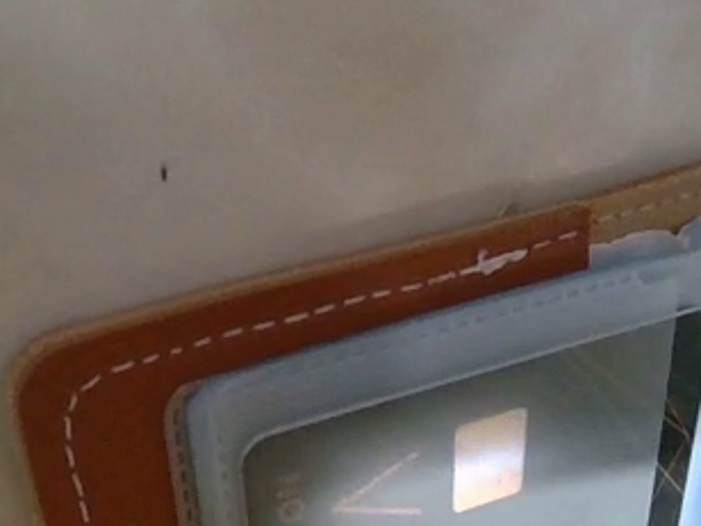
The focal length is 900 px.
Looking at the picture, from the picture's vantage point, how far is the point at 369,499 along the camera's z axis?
0.085m

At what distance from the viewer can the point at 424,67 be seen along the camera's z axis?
0.081 metres

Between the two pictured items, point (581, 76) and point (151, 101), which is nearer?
point (151, 101)

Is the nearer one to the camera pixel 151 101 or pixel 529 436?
pixel 151 101

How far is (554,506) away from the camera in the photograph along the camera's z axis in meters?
0.096

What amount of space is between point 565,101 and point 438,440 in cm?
3.5

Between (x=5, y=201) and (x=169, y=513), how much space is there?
0.031m

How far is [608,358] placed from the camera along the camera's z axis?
0.094 meters

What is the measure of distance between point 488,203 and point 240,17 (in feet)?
0.106

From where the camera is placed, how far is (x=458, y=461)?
88 millimetres

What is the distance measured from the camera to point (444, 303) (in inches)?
3.42

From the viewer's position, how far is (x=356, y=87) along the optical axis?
78 millimetres

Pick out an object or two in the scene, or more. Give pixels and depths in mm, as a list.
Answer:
- card holder [101,470]: 73 mm

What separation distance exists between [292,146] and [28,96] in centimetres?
2.2

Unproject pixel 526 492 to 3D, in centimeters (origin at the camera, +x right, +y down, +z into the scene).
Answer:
(1.9, 2.4, 9.4)

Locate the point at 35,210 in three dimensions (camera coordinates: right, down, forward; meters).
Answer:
(-0.024, -0.004, 0.067)

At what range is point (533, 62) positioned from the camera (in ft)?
0.285
